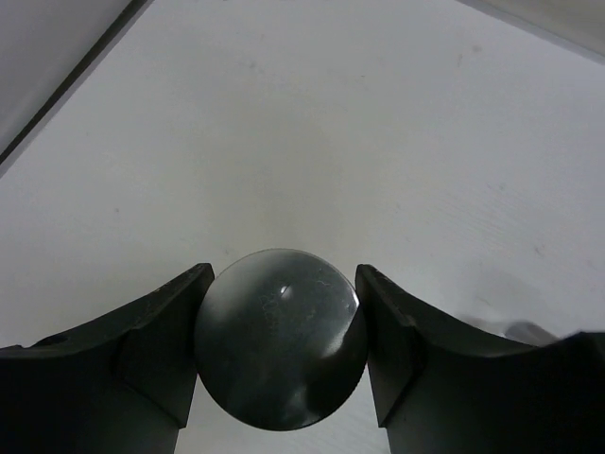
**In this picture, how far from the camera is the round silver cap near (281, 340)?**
0.104 m

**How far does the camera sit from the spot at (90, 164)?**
0.314 m

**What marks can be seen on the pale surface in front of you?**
Small, faint dark specks or smudges

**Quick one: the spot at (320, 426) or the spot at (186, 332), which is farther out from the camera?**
the spot at (320, 426)

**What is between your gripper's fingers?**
A round, shiny grey object

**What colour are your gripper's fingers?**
They are black.

